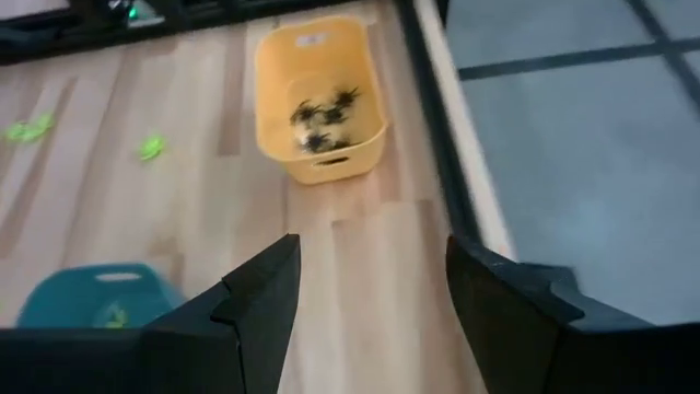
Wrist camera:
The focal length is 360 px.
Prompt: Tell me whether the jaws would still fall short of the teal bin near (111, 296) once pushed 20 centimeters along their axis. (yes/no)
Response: no

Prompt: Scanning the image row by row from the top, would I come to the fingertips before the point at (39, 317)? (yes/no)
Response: yes

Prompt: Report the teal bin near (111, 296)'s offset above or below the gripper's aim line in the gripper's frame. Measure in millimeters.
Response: down by 122 millimeters

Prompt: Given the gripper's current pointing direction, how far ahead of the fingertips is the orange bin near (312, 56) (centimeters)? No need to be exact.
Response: about 29 centimeters

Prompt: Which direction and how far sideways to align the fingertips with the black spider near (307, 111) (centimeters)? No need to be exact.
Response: left by 5 centimeters

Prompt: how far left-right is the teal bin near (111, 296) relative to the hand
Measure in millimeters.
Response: left by 202 millimeters

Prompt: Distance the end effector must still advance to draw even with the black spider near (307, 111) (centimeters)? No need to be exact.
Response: about 27 centimeters

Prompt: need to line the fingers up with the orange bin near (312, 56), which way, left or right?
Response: left

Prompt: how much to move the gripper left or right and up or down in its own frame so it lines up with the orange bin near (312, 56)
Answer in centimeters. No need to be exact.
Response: left by 5 centimeters, up by 6 centimeters

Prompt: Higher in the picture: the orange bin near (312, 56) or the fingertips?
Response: the orange bin near (312, 56)

